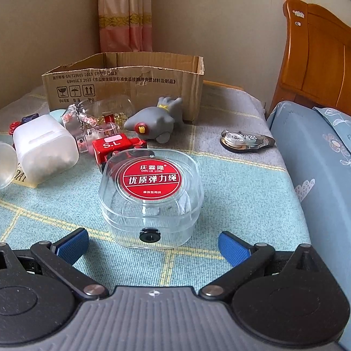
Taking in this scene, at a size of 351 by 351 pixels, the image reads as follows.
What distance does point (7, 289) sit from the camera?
1.53 inches

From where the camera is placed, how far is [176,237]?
0.448ft

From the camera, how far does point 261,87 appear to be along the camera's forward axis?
1.036 meters

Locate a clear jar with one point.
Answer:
(112, 111)

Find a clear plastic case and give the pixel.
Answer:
[151,197]

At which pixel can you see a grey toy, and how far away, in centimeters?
[156,119], 21.0 centimeters

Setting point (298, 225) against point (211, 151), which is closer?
point (298, 225)

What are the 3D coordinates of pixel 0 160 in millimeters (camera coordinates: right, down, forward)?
(-181, -19, 151)

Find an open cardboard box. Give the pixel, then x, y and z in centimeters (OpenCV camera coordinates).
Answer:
(123,81), at (-6.9, -13.2, 25.2)

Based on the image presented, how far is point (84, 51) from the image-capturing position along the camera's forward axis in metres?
0.685

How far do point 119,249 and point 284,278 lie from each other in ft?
0.387

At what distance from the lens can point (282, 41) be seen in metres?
0.821

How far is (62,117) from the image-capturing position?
202 mm

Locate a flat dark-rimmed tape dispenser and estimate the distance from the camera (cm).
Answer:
[247, 140], 25.8 cm

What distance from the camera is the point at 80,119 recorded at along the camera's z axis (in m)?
0.208

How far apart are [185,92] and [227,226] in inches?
7.19

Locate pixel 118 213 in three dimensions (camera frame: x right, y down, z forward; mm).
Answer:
(-37, 25, 125)

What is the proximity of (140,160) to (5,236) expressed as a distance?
14.4cm

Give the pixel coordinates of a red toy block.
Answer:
(112,148)

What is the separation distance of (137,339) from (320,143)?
77.4 centimetres

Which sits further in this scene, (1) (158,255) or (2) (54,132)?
(2) (54,132)

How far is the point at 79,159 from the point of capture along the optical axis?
0.698 ft

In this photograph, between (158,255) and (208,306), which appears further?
(158,255)
